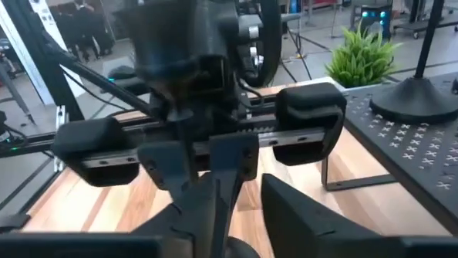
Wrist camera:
From the fingertips, the distance to the black holder at (413, 104) comes to 198 millimeters.
